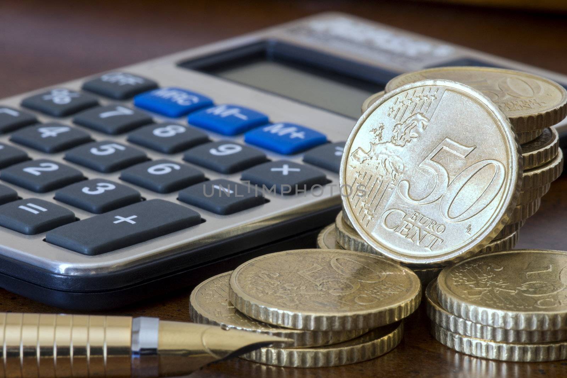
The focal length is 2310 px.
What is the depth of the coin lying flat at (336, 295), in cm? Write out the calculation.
Opposite edges: (229, 289), (421, 289)
Real size: about 2.4 cm
Size in the image = 421 - 229 = 192 px
Depth = focal length * real size / size in the image = 2310 * 2.4 / 192 = 28.9 cm
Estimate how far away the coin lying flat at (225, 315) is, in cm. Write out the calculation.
Opposite edges: (193, 289), (362, 335)
Real size: about 2.2 cm
Size in the image = sqrt((362 - 193)^2 + (335 - 289)^2) = 175 px
Depth = focal length * real size / size in the image = 2310 * 2.2 / 175 = 29.0 cm
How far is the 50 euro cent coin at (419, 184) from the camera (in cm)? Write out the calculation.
Opposite edges: (430, 79), (431, 267)
Real size: about 2.4 cm
Size in the image = sqrt((431 - 430)^2 + (267 - 79)^2) = 188 px
Depth = focal length * real size / size in the image = 2310 * 2.4 / 188 = 29.5 cm
